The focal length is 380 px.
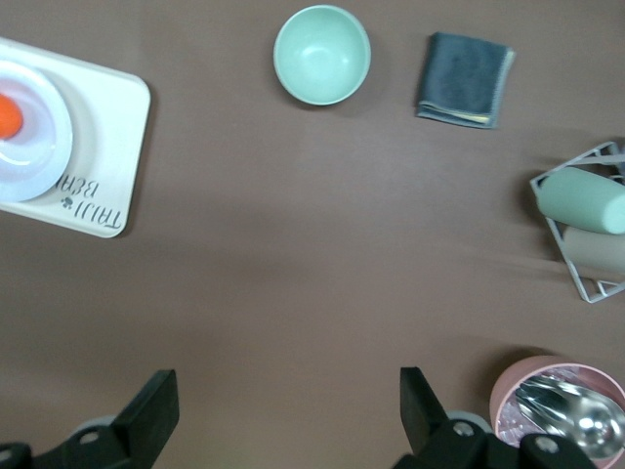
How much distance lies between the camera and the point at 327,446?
2.233ft

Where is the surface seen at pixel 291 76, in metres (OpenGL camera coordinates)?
(-0.035, 0.239, -0.565)

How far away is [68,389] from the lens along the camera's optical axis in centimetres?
68.0

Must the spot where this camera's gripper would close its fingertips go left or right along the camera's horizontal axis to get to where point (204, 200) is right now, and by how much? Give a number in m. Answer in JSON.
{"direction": "left", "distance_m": 0.171}

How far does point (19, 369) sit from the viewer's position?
678 mm

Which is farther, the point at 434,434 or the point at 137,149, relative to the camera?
the point at 137,149

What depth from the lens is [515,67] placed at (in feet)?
1.89

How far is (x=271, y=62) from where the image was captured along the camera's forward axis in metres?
0.59

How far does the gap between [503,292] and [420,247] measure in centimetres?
16.0

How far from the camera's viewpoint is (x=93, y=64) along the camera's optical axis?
594mm

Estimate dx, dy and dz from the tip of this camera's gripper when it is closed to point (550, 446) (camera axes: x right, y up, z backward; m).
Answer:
(0.069, 0.008, 0.071)

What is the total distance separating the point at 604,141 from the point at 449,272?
0.31m

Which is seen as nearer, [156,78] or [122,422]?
[122,422]

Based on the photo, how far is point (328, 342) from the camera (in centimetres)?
65.1

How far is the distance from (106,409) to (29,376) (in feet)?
0.49

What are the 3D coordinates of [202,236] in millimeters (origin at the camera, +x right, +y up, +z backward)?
(-187, -1, -632)

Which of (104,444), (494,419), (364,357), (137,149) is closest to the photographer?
(104,444)

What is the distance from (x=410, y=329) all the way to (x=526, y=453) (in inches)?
22.42

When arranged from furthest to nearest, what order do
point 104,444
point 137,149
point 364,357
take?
point 364,357, point 137,149, point 104,444

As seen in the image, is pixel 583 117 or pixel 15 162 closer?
pixel 583 117

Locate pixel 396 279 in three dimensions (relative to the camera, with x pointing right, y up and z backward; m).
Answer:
(0.137, -0.073, -0.631)

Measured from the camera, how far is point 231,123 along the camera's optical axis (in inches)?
23.76

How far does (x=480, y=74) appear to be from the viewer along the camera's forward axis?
1.860 ft

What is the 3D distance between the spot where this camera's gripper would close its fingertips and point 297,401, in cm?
55.7

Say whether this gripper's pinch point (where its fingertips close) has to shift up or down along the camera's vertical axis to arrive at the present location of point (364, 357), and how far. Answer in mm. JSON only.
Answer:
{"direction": "down", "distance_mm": 150}

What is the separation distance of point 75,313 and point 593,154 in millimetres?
899

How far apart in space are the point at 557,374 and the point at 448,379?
0.548 ft
